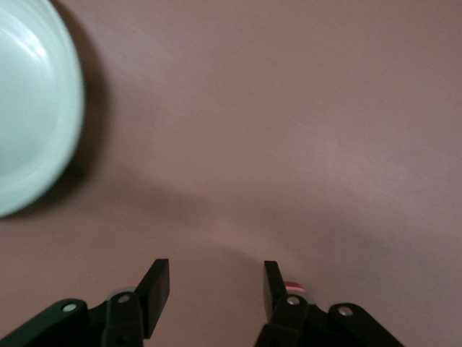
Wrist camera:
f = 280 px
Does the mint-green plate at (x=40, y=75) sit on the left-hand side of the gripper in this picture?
yes
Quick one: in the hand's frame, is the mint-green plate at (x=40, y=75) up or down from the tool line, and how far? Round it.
up 0.14 m
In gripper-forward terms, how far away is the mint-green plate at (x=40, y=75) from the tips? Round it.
approx. 0.07 m
